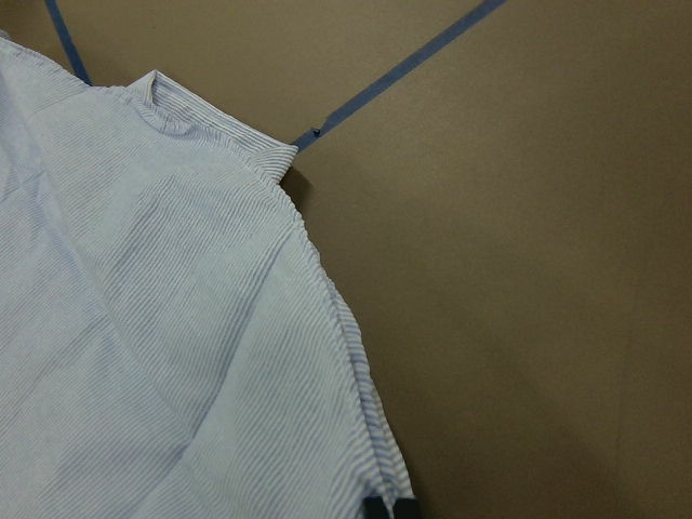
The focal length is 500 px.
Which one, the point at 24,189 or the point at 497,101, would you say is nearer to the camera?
the point at 497,101

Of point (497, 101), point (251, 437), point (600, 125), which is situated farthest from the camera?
point (497, 101)

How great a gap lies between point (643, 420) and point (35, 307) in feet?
1.09

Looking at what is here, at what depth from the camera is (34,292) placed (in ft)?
1.01

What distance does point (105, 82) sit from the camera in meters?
0.41

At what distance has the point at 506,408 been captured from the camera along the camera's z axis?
0.24 m

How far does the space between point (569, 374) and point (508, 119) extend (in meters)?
0.14

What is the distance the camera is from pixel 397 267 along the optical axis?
27.7cm

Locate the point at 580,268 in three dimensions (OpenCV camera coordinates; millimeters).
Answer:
(116, 5, 248)

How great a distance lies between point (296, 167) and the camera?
32.0cm

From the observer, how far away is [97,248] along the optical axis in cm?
28.6

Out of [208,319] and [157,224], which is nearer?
[208,319]

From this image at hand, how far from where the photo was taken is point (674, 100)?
26.1 cm

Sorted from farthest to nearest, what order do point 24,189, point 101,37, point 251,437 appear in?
point 101,37 > point 24,189 > point 251,437

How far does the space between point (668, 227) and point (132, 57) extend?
398 mm

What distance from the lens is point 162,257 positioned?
276 millimetres

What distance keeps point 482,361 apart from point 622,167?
0.408 ft

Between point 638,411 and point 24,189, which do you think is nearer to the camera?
point 638,411

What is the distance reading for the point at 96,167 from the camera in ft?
1.04

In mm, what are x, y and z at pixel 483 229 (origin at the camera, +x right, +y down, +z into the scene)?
(74, -15, 270)

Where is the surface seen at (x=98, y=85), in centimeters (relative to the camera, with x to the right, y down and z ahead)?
(-20.3, -14.1, 40.8)

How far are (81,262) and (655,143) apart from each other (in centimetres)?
32.3

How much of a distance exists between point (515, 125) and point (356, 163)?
0.309 feet
